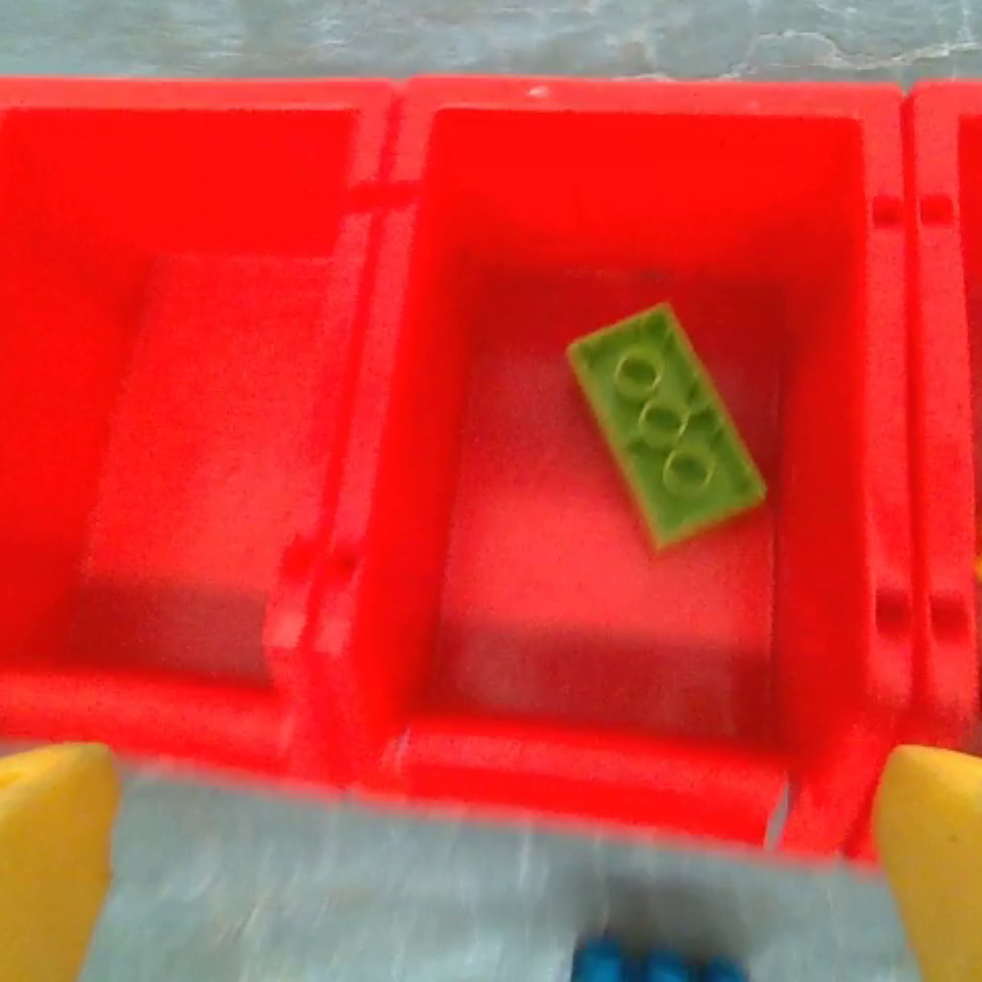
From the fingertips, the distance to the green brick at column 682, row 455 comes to 148 mm.
